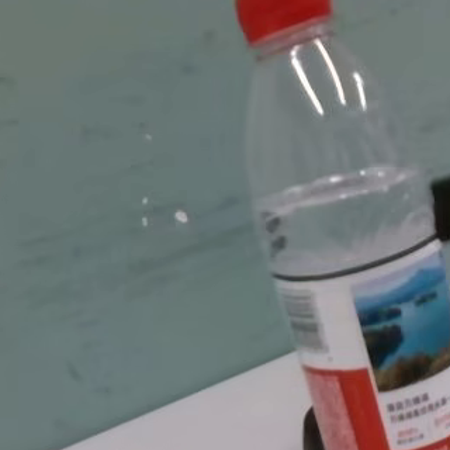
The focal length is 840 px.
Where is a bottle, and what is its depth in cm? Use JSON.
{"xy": [343, 204], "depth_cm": 28.7}
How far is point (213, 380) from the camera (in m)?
0.618
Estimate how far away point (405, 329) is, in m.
0.297
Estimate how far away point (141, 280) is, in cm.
58.6
